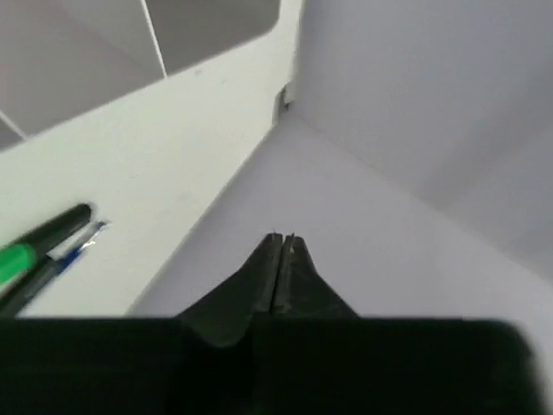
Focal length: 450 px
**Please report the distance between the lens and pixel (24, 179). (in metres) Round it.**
0.32 m

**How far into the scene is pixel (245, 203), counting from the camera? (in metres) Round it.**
0.88 m

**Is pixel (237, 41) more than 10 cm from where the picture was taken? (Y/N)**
Y

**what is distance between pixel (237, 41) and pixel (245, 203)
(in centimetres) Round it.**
70 cm

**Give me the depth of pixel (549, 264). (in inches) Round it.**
32 in

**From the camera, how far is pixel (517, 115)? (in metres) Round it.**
0.58 m

